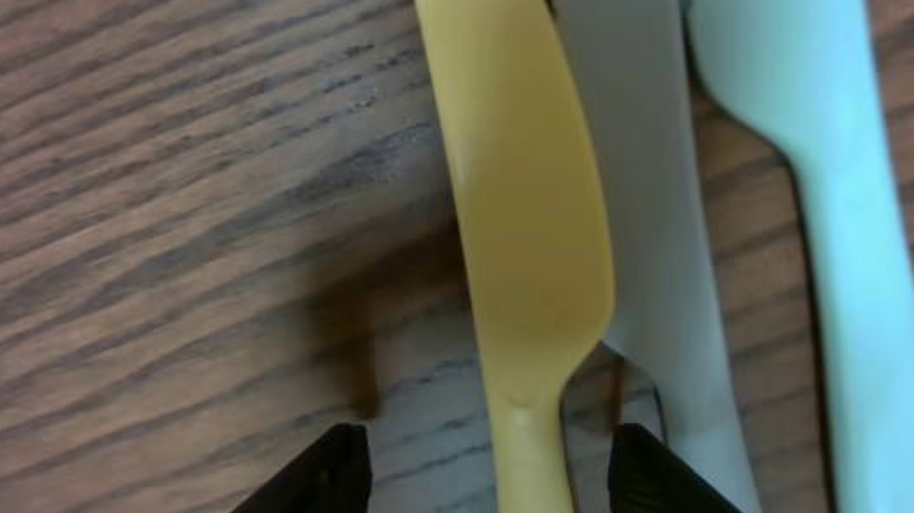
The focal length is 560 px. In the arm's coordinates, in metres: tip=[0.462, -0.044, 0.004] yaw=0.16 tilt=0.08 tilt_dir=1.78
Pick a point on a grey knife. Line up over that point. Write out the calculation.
Grey knife: at (650, 230)
Going straight down, the gripper lands at: (479, 431)
Error right in the image ≈ 0.027 m
Error up in the image ≈ 0.037 m
Image right, in the arm's axes = (cos(yaw), sin(yaw)) = (cos(0.16), sin(0.16)) = (0.987, 0.159)
Image up, in the arm's axes = (-sin(yaw), cos(yaw)) = (-0.159, 0.987)
Move = error right × image right + error up × image up = 0.027 × (0.987, 0.159) + 0.037 × (-0.159, 0.987) = (0.021, 0.041) m
New position = tip + move = (0.462, -0.044) + (0.021, 0.041) = (0.483, -0.003) m
Distance to move = √(0.021² + 0.041²) = 0.046 m
Lined up before the move (within 0.02 m)? 0.046 ≥ 0.02, so no
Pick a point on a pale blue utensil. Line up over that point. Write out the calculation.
Pale blue utensil: at (830, 246)
Going straight down, the gripper lands at: (479, 431)
Error right in the image ≈ 0.054 m
Error up in the image ≈ 0.036 m
Image right, in the arm's axes = (cos(yaw), sin(yaw)) = (cos(0.16), sin(0.16)) = (0.987, 0.159)
Image up, in the arm's axes = (-sin(yaw), cos(yaw)) = (-0.159, 0.987)
Move = error right × image right + error up × image up = 0.054 × (0.987, 0.159) + 0.036 × (-0.159, 0.987) = (0.048, 0.044) m
New position = tip + move = (0.462, -0.044) + (0.048, 0.044) = (0.510, 0.000) m
Distance to move = √(0.048² + 0.044²) = 0.065 m
Lined up before the move (within 0.02 m)? 0.065 ≥ 0.02, so no
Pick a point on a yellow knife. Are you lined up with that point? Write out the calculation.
Yellow knife: at (519, 230)
Going straight down, the gripper lands at: (479, 431)
Error right in the image ≈ 0.006 m
Error up in the image ≈ 0.038 m
Image right, in the arm's axes = (cos(yaw), sin(yaw)) = (cos(0.16), sin(0.16)) = (0.987, 0.159)
Image up, in the arm's axes = (-sin(yaw), cos(yaw)) = (-0.159, 0.987)
Move = error right × image right + error up × image up = 0.006 × (0.987, 0.159) + 0.038 × (-0.159, 0.987) = (0.000, 0.038) m
New position = tip + move = (0.462, -0.044) + (0.000, 0.038) = (0.462, -0.006) m
Distance to move = √(0.000² + 0.038²) = 0.038 m
Lined up (within 0.02 m)? 0.038 ≥ 0.02, so no
